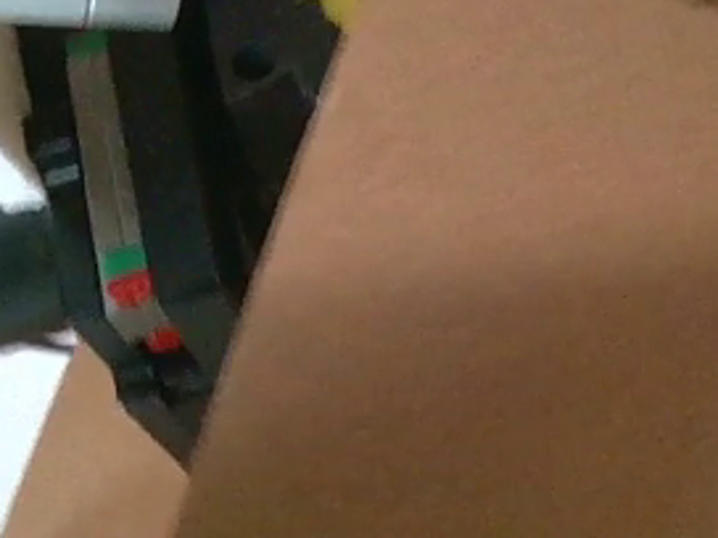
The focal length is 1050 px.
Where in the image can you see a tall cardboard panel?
(545,489)

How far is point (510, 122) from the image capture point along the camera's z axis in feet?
0.320

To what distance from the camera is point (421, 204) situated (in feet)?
0.318

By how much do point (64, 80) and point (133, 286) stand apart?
34 millimetres

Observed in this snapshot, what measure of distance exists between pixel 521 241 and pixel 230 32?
0.069m

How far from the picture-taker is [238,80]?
0.474 feet

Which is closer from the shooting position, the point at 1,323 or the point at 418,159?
the point at 418,159

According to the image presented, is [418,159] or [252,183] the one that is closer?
[418,159]

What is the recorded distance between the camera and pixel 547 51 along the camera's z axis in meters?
0.099

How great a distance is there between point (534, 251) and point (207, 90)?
6.8cm

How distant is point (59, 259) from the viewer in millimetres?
139

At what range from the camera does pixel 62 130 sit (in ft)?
0.469

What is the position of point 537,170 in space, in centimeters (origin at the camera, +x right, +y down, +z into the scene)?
(1.6, -0.9, 9.6)

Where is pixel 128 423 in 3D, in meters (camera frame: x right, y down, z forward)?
(-0.078, 0.053, 0.355)

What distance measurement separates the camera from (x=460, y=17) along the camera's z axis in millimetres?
101

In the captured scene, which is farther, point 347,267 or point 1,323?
point 1,323

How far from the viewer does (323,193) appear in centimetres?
9.9

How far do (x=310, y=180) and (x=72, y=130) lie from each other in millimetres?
56
